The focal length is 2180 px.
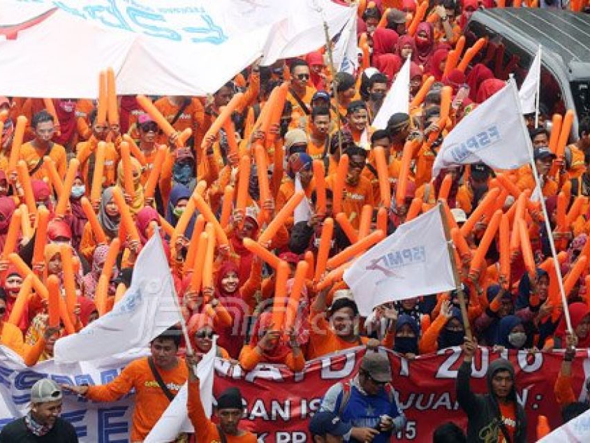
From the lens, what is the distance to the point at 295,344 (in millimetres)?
12892

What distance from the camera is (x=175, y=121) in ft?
56.0

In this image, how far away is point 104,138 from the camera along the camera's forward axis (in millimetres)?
16167

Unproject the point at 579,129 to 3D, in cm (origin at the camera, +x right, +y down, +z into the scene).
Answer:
(235, -76, 1809)

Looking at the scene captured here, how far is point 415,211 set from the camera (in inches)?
568

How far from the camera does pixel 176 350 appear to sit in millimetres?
12701

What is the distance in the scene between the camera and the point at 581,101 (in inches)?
724

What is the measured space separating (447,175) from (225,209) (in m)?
1.76

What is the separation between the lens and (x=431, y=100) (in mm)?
17645

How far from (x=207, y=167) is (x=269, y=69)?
7.79 feet

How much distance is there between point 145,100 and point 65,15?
62.7 inches

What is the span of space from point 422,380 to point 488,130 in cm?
203

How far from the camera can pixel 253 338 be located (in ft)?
43.0

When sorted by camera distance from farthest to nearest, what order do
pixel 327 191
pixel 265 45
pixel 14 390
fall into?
pixel 265 45 → pixel 327 191 → pixel 14 390

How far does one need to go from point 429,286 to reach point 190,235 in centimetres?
271

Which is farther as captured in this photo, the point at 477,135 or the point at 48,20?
the point at 48,20

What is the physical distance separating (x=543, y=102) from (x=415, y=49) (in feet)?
6.01

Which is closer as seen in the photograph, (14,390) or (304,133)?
(14,390)

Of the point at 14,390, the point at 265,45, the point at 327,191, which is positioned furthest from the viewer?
the point at 265,45

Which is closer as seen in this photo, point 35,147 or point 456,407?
point 456,407

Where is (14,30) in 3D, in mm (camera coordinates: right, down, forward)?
(-2224, -1513, 17232)

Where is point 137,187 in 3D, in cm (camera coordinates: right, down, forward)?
(-113, -24, 1563)

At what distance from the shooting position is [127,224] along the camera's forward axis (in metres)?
14.3
